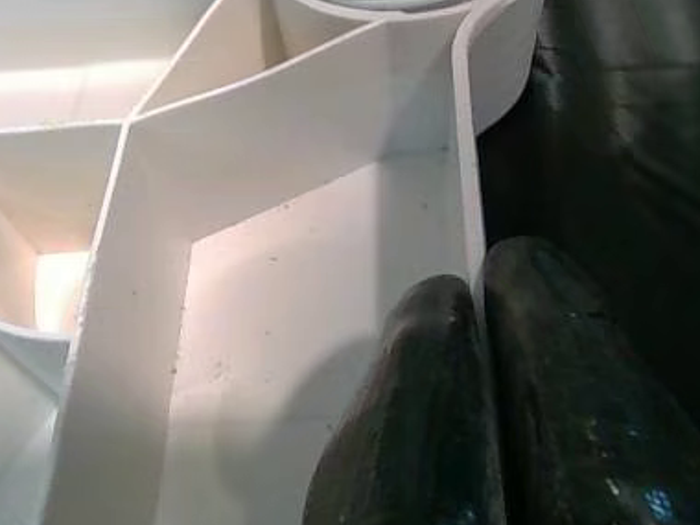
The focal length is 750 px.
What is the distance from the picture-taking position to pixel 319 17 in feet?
0.44

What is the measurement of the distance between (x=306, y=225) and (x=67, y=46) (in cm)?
9.2

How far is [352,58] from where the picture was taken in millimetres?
127

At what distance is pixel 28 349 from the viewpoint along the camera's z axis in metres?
0.13

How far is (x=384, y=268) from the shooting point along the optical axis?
0.462 feet

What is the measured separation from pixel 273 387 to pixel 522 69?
0.08 meters

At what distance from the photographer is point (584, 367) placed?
65 millimetres

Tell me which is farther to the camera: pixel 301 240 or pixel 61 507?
pixel 301 240

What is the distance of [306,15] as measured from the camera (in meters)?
0.14

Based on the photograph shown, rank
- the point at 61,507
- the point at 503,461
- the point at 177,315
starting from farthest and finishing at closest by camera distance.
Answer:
the point at 177,315
the point at 61,507
the point at 503,461

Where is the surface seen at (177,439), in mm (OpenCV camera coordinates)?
(-29, 30, 132)

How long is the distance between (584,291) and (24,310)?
11.8 cm

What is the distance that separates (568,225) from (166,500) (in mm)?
91

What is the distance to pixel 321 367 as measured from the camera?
134 mm

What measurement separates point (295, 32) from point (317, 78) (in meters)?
0.01

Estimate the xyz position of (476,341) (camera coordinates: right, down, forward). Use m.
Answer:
(0.013, 0.008, 0.076)

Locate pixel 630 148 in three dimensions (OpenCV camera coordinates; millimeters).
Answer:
(61, -25, 155)

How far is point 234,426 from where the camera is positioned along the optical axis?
13.2cm

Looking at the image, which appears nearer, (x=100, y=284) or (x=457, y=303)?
(x=457, y=303)

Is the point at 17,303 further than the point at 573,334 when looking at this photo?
Yes

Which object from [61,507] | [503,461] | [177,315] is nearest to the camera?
[503,461]

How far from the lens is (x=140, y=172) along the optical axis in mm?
137
